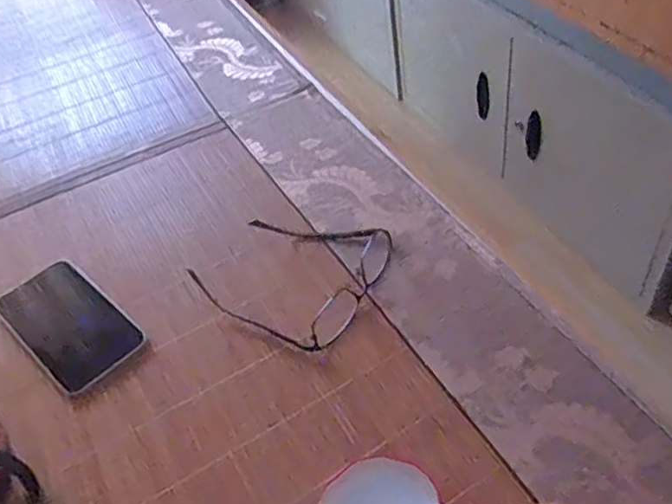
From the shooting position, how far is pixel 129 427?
1.564 feet

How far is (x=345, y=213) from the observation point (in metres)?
0.598

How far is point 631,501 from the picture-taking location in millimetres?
368

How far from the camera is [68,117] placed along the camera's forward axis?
802 millimetres

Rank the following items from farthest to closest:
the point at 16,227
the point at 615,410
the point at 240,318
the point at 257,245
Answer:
the point at 16,227 > the point at 257,245 > the point at 240,318 > the point at 615,410

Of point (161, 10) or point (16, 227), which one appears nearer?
point (16, 227)

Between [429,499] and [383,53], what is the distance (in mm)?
1334

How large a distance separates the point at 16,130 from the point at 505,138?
0.832 meters

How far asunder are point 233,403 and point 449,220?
0.826ft

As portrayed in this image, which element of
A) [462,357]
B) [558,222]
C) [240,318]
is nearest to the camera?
[462,357]

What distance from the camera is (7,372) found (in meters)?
0.533

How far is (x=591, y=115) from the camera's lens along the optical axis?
950 mm

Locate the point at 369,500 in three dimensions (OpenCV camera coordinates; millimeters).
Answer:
(23, 160, 384)

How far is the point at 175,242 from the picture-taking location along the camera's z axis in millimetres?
606

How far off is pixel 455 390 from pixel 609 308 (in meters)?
0.759

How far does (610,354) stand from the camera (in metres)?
1.074

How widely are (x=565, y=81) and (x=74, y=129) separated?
733mm

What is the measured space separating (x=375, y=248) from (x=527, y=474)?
23.3 centimetres

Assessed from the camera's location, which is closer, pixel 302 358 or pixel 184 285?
pixel 302 358

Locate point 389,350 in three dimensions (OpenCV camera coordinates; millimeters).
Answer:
(45, 80, 481)

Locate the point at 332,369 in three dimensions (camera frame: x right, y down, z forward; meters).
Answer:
(0.000, 0.094, 0.480)

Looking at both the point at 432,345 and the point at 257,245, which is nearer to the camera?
the point at 432,345

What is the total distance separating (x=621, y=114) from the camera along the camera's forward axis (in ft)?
2.908
